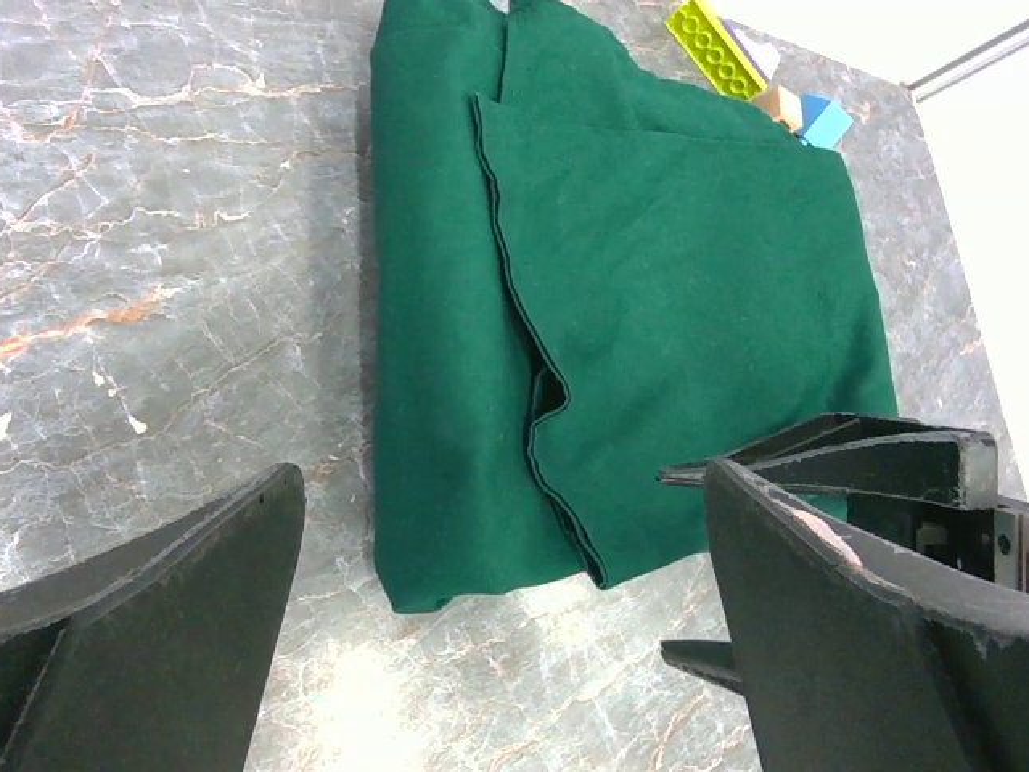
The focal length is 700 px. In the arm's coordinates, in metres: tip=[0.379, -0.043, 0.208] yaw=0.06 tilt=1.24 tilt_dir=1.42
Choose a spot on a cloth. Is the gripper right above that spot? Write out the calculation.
Cloth: at (627, 320)
Where the gripper would land: (269, 540)
Offset right in the image ≈ 0.177 m
Offset up in the image ≈ 0.128 m
Image right, in the arm's axes = (cos(yaw), sin(yaw)) = (cos(0.06), sin(0.06)) = (0.998, 0.060)
Image up, in the arm's axes = (-sin(yaw), cos(yaw)) = (-0.060, 0.998)
Move = offset right * image right + offset up * image up = 0.177 * (0.998, 0.060) + 0.128 * (-0.060, 0.998) = (0.169, 0.138) m
New position = tip + move = (0.379, -0.043) + (0.169, 0.138) = (0.548, 0.095) m
Length of the move = sqrt(0.169^2 + 0.138^2) = 0.218 m
Lined up (within 0.02 m)? 0.218 >= 0.02, so no
